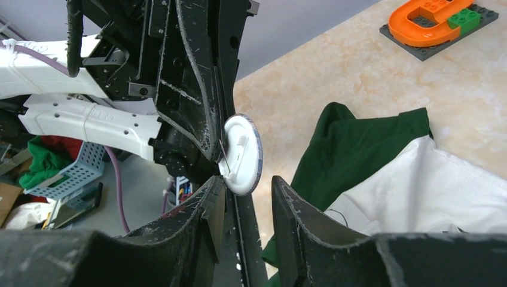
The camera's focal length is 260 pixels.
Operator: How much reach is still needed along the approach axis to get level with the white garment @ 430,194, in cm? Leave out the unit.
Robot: 8.2
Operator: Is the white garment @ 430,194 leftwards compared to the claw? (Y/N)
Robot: N
